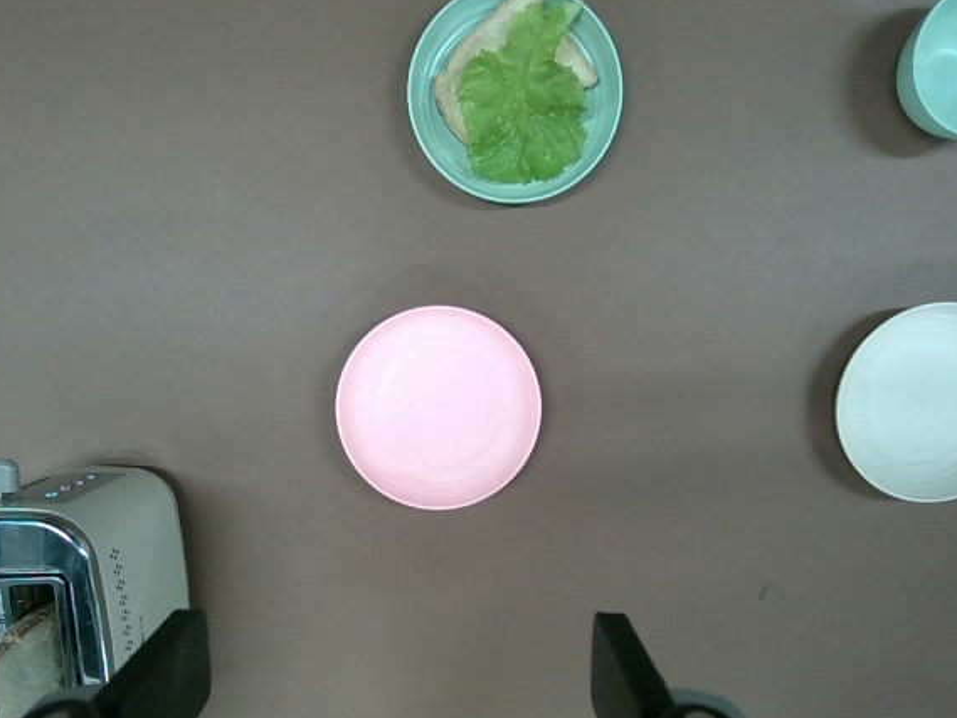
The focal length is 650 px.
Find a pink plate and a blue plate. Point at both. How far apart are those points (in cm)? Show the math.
Pink plate: at (438, 406), depth ≈ 64.7 cm
Blue plate: at (606, 91), depth ≈ 60.4 cm
Offset across the image ≈ 33.2 cm
Depth offset = 64.7 - 60.4 = 4.3 cm
Straight-line distance = sqrt(offset across the image^2 + depth offset^2) = sqrt(33.2^2 + 4.3^2) = 33.5 cm
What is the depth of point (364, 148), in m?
0.623
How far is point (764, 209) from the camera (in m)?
0.632
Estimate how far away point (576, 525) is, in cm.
67.0
